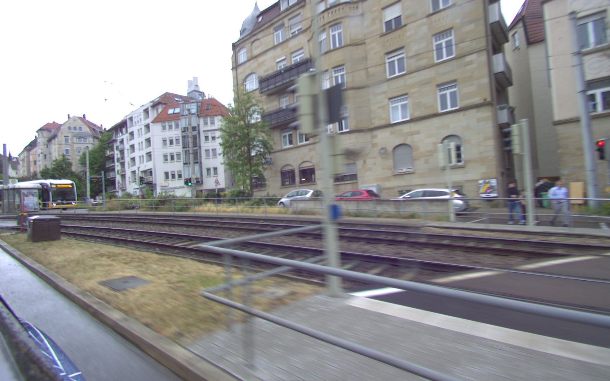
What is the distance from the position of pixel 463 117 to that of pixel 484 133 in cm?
156

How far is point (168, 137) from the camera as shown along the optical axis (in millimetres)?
57122

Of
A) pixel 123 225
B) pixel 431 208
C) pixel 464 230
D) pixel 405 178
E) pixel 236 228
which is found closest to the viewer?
pixel 464 230

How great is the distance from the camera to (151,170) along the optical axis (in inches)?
2474

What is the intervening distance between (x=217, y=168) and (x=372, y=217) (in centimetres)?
4517

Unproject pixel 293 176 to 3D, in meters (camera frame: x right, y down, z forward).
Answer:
(-0.75, -1.31, 33.44)

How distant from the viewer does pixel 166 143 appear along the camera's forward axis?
60.9 metres

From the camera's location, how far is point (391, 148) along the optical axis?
23.5m

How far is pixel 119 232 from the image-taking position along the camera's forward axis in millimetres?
13537

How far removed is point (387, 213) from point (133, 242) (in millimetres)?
10080

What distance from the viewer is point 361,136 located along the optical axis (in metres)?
24.7

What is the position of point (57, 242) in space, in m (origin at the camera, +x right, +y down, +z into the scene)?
(-7.74, 1.64, 10.11)

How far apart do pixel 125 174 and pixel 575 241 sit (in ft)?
262

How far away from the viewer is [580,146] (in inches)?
653

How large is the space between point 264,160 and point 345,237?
23.5 m

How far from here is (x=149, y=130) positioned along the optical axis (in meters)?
65.1

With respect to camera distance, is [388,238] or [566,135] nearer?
[388,238]

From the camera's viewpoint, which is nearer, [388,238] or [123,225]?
[388,238]

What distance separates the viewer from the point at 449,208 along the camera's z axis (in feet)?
41.5

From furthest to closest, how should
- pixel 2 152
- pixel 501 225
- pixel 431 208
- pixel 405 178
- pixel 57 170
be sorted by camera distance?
pixel 57 170 → pixel 2 152 → pixel 405 178 → pixel 431 208 → pixel 501 225

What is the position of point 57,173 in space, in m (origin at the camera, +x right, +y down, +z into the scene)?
(-53.21, -3.46, 69.46)

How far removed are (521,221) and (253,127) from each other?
71.8 feet
